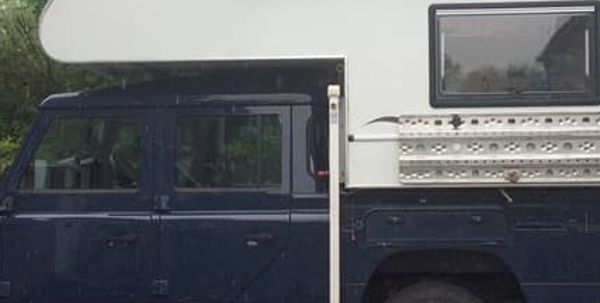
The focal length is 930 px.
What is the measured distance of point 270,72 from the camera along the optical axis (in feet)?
20.8

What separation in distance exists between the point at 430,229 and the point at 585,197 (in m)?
1.00

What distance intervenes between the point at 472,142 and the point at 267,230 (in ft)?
4.72

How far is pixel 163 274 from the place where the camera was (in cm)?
615

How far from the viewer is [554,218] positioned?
5867mm

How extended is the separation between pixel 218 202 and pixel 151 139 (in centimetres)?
62

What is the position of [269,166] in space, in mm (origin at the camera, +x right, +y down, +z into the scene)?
(-202, 97, 6159)

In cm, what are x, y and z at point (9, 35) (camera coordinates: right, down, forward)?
(-338, -135, 1107)

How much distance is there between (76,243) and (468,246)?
8.38 feet

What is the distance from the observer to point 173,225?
6.14 meters

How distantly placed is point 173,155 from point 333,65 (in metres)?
1.22

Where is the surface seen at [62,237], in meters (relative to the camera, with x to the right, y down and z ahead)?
(-1.56, 0.57, 6.22)

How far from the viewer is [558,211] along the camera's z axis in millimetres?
5866

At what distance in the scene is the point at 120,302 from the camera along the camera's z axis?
20.3 ft

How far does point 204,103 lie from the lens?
622cm

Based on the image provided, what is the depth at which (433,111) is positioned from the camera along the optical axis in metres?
5.84

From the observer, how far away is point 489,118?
5.77m

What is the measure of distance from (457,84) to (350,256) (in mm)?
1290
